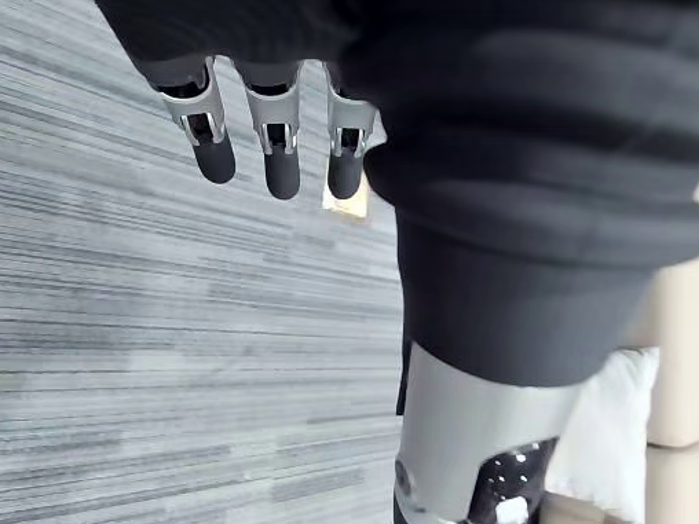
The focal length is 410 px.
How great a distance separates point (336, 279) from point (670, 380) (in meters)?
0.888

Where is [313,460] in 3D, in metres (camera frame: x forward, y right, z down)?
(0.755, -0.064, 0.350)

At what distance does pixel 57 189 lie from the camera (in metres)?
0.532

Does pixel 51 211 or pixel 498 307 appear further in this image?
pixel 51 211

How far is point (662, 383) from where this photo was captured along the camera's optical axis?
1.028 m

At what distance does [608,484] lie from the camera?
39.53 inches

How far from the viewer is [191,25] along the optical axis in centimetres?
7.6

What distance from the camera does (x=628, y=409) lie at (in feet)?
3.267

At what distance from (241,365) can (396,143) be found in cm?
66.0

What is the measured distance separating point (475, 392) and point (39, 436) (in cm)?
62.9

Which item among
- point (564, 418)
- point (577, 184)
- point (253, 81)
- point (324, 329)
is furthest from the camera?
point (324, 329)

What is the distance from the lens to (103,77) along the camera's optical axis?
56.1 centimetres

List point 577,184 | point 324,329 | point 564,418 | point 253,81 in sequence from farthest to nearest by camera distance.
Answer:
point 324,329, point 253,81, point 564,418, point 577,184

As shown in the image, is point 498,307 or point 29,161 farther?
point 29,161

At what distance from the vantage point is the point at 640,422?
39.16 inches

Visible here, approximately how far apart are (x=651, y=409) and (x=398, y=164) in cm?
128.8

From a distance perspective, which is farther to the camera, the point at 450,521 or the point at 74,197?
the point at 74,197

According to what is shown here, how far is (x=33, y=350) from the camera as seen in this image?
51.9cm

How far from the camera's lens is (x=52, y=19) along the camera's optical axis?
0.526m

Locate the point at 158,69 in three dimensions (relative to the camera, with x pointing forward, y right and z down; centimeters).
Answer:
(10.5, -4.8, -4.9)

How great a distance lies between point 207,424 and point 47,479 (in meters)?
0.193

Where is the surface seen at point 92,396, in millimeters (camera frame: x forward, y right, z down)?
(555, -329, 173)

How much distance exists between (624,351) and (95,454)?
113.3 centimetres
